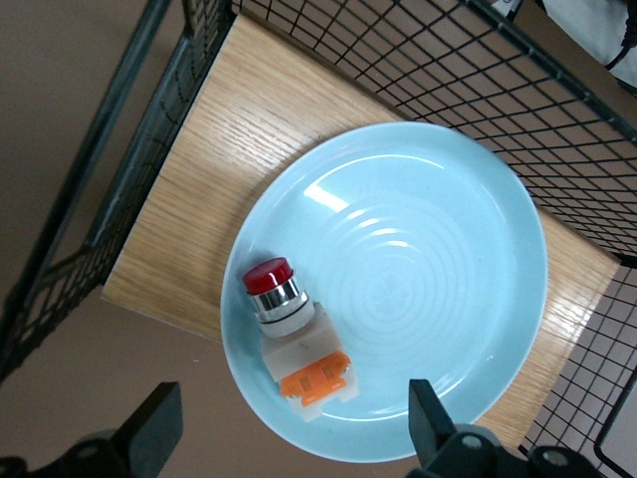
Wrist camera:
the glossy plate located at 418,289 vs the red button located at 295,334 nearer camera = the red button
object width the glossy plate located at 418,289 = 18.3cm
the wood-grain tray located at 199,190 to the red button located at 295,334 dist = 8.3cm
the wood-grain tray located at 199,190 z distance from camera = 18.7cm
